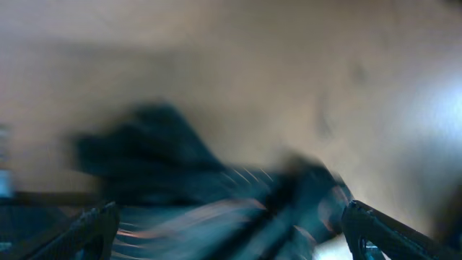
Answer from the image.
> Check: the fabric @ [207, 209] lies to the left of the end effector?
yes
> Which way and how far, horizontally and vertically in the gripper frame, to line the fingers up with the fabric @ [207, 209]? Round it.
You'd move 0.03 meters left and 0.11 meters down.
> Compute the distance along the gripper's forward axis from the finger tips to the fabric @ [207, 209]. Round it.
I'd say 0.11 meters.
